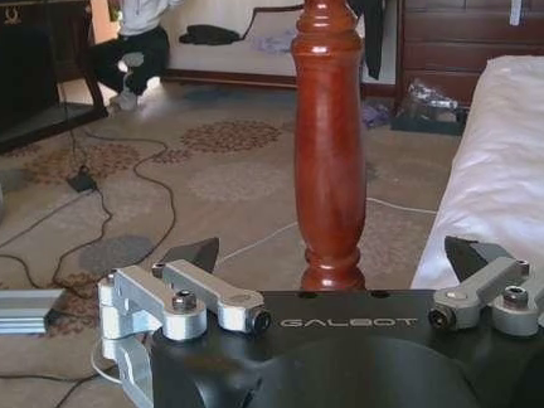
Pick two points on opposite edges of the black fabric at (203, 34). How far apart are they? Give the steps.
True size ≈ 43.6 cm
Opposite edges: (183, 34), (238, 34)
Size in the image = 238 - 183 = 55 px
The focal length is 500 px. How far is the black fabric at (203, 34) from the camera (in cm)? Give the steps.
Distance = focal length · true size / size in the image = 500 · 43.6 / 55 = 396.4 cm
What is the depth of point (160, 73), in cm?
354.2
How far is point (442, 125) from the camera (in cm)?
292.6
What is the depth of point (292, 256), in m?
1.678
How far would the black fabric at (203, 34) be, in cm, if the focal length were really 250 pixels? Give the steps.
Distance = focal length · true size / size in the image = 250 · 43.6 / 55 = 198.2 cm
